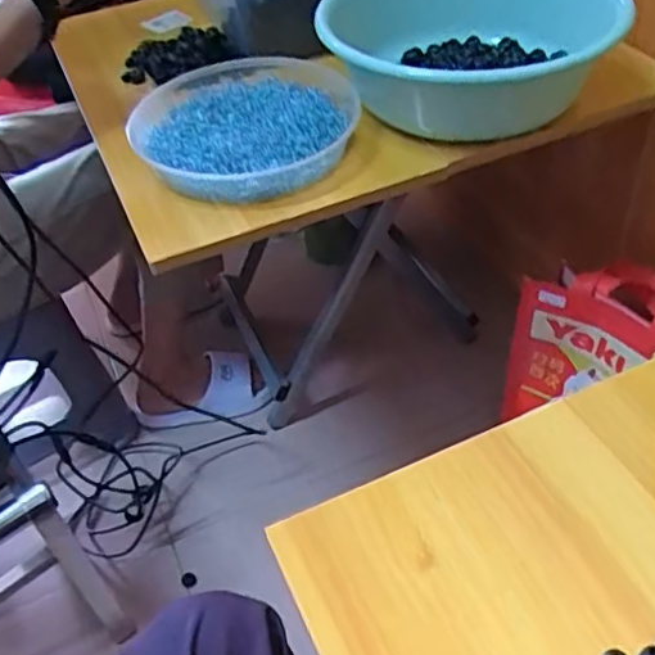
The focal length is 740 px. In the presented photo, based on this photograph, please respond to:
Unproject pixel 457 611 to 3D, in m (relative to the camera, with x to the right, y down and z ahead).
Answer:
(0.071, 0.154, 0.395)

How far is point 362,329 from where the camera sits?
1.153 m

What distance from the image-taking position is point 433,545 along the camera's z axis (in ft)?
1.374

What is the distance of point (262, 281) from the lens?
3.712 ft

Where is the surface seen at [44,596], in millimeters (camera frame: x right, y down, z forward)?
(-333, 317, 864)

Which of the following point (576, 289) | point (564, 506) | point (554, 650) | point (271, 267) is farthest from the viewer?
point (271, 267)

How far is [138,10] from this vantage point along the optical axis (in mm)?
807

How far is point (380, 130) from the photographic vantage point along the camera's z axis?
0.733 meters

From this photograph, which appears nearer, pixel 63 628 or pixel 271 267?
pixel 63 628

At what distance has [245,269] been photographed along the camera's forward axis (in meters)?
1.133

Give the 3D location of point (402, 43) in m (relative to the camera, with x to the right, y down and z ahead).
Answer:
(0.074, -0.280, 0.735)

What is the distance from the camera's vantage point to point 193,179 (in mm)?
615

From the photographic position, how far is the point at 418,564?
413mm

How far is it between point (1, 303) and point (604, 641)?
2.173 ft

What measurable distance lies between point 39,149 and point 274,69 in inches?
10.88

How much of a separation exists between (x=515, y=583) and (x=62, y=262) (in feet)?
1.889

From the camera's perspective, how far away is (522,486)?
433 mm

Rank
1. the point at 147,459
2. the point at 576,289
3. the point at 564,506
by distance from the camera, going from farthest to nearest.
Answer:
1. the point at 147,459
2. the point at 576,289
3. the point at 564,506

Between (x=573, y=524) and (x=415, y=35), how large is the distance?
51.2cm

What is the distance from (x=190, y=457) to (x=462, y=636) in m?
0.656

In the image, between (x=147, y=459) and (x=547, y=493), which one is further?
(x=147, y=459)

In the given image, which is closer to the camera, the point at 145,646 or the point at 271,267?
the point at 145,646

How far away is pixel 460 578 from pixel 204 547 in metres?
0.600
